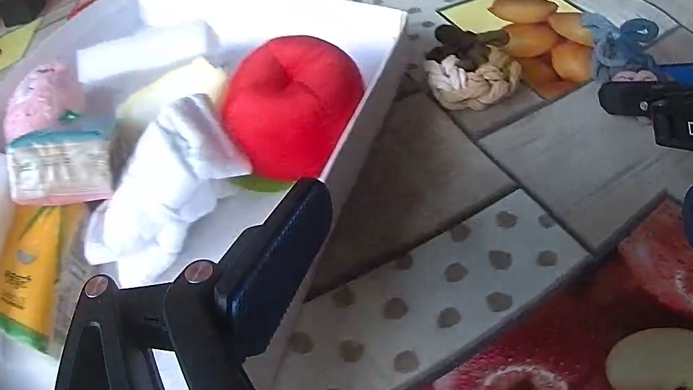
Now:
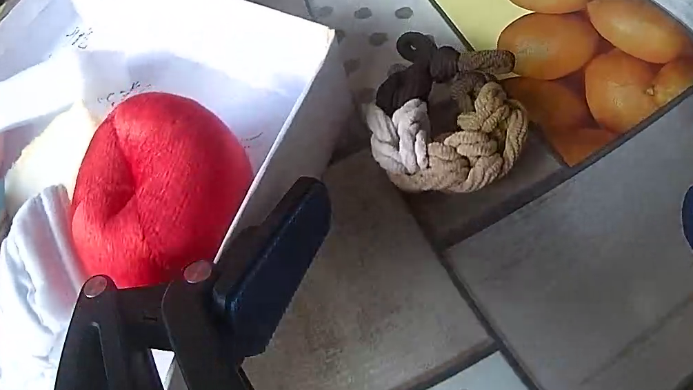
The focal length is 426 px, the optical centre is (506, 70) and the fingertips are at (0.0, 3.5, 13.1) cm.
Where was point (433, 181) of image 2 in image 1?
[470, 93]
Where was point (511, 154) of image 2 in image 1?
[514, 81]
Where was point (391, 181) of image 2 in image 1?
[440, 102]
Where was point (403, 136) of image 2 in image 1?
[450, 71]
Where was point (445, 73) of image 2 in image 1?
[467, 45]
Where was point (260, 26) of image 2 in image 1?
[351, 16]
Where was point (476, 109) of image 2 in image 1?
[490, 60]
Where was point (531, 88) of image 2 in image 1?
[518, 59]
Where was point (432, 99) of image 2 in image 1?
[461, 59]
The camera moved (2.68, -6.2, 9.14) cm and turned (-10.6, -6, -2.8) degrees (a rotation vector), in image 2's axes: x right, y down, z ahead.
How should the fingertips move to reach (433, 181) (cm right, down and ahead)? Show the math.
Match in image 1: (470, 93)
Lens distortion: small
With the camera's turn undone = (470, 93) rotated by (10.6, 6, 2.8) degrees = (516, 13)
Shift in y = 13 - 181 = -168 px
Pixels from centre = 13 - 70 = -57 px
Depth = (focal length * move down - pixels from centre * move ahead) / shift = (426 * (-6.2) - (-57) * 9.14) / (-168) = (-2641.2 - (-520.98)) / (-168) = -2120.22 / (-168) = 12.6 cm
Right of the camera = (x - centre x) * depth / focal length = (433 - 506) * 12.6 / 426 = -2.2 cm
Down from the camera = (y - centre y) * depth / focal length = (181 - 70) * 12.6 / 426 = 3.3 cm
From the fingertips = (right, down, depth) - fingertips = (-2.2, 3.3, 12.6) - (0.0, 3.5, 13.1) = (-2.2, -0.2, -0.5) cm
Between the fingers? maybe
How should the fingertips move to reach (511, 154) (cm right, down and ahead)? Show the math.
Match in image 1: (514, 81)
Lens distortion: small
With the camera's turn undone = (514, 81) rotated by (10.6, 6, 2.8) degrees = (561, 3)
Shift in y = 3 - 154 = -151 px
Pixels from centre = 3 - 70 = -67 px
Depth = (focal length * move down - pixels from centre * move ahead) / shift = (426 * (-6.2) - (-67) * 9.14) / (-151) = (-2641.2 - (-612.38)) / (-151) = -2028.82 / (-151) = 13.4 cm
Right of the camera = (x - centre x) * depth / focal length = (511 - 506) * 13.4 / 426 = 0.2 cm
Down from the camera = (y - centre y) * depth / focal length = (154 - 70) * 13.4 / 426 = 2.6 cm
From the fingertips = (right, down, depth) - fingertips = (0.2, 2.6, 13.4) - (0.0, 3.5, 13.1) = (0.2, -0.9, 0.3) cm
Between the fingers? maybe
